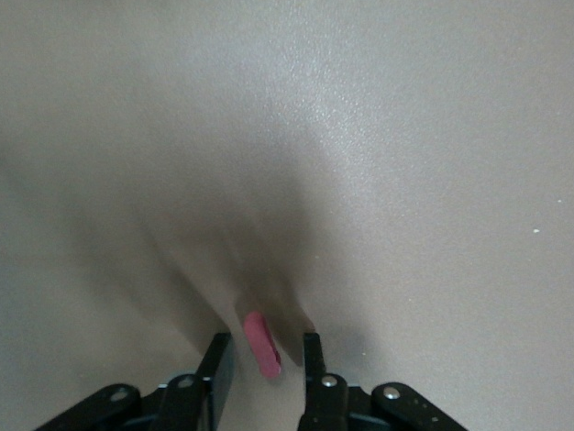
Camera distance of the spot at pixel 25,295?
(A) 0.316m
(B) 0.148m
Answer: B
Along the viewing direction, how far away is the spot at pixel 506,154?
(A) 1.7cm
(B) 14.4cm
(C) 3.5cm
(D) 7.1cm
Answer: B
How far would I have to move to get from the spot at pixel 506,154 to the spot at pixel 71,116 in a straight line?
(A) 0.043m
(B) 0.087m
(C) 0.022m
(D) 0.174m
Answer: D
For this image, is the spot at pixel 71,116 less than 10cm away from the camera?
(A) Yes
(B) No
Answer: B
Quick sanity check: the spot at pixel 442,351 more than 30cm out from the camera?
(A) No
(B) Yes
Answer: A
